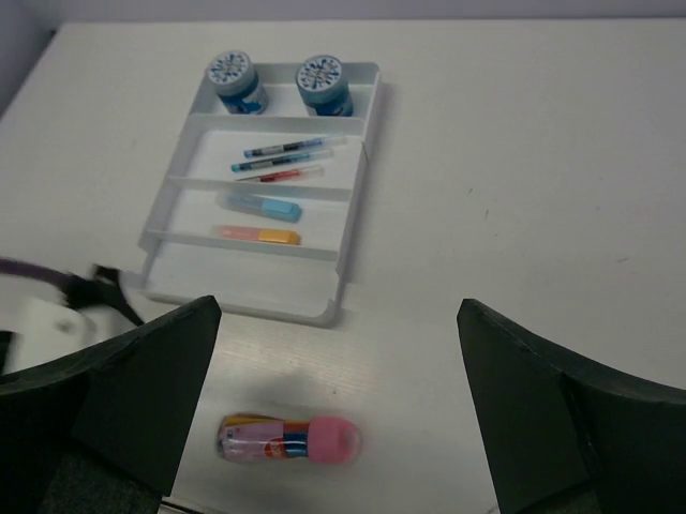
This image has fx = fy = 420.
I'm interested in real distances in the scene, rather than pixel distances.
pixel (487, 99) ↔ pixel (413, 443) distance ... 44 centimeters
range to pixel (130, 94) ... 69 centimeters
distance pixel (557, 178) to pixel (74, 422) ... 53 centimeters
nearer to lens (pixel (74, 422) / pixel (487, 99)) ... pixel (74, 422)
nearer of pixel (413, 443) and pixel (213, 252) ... pixel (413, 443)
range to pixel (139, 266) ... 55 centimeters
